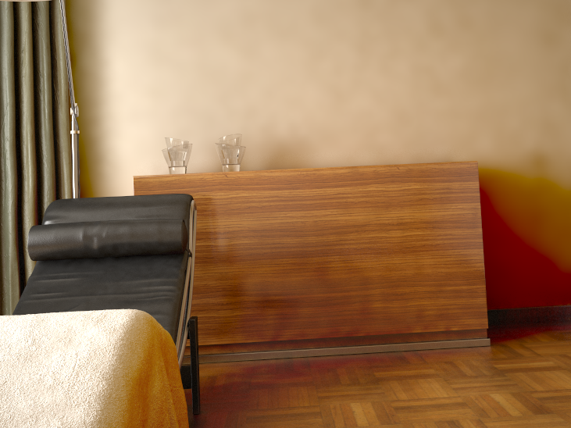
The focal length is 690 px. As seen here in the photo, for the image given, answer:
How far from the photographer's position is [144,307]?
2401 millimetres

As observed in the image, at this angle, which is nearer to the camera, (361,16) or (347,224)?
(347,224)

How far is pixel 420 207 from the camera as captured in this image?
3.35 m

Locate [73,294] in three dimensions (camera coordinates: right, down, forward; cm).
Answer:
(-74, 28, 248)

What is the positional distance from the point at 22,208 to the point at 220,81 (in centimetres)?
120

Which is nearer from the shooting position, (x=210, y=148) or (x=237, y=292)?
(x=237, y=292)

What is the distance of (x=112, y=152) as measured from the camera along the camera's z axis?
3.75 meters

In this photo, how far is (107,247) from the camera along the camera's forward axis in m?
2.56

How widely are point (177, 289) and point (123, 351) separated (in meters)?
0.97

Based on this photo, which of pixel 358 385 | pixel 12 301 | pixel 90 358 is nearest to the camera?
pixel 90 358

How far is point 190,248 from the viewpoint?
272cm

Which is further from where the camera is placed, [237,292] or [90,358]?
[237,292]

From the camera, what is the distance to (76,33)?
373 cm

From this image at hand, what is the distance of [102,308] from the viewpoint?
241cm

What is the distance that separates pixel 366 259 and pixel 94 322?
6.29 feet

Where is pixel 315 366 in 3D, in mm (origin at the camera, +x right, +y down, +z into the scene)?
(139, 680, 3175)

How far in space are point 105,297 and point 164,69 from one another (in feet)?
5.52

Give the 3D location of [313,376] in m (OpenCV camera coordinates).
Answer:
(0.12, 0.68, 3.02)

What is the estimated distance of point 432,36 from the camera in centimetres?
377

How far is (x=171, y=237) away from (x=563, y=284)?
7.68ft

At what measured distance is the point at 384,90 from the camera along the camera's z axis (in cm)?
377

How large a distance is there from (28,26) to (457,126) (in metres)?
2.30

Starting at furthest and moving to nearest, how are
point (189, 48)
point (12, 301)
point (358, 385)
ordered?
point (189, 48) → point (12, 301) → point (358, 385)
